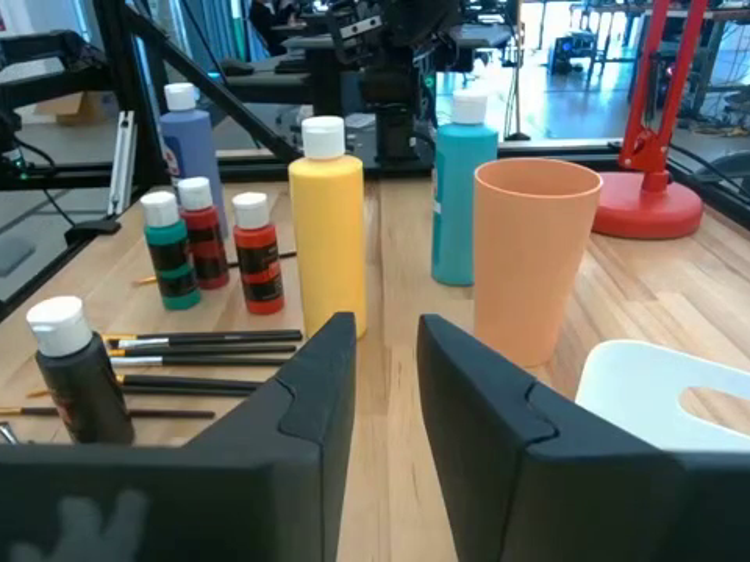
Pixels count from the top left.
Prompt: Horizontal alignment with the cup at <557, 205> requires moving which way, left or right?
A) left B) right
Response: B)

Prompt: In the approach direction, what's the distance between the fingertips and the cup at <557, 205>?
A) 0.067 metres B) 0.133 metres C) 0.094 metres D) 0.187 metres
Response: D)

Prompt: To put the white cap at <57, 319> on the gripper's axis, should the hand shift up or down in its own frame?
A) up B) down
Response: B)

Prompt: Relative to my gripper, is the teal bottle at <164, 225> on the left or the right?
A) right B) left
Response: B)

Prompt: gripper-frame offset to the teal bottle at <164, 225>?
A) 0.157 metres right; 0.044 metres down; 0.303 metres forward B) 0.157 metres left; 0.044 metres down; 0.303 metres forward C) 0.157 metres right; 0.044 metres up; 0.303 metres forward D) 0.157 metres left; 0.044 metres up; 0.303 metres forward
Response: B)

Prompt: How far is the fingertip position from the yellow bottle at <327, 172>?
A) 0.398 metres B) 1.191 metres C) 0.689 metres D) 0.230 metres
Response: D)

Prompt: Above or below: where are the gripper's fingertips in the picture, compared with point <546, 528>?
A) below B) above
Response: B)

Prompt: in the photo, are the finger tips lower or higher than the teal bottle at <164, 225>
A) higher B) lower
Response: B)

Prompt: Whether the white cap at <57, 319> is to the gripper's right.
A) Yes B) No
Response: B)

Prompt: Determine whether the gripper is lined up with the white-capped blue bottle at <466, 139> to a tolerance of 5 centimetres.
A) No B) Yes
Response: A)

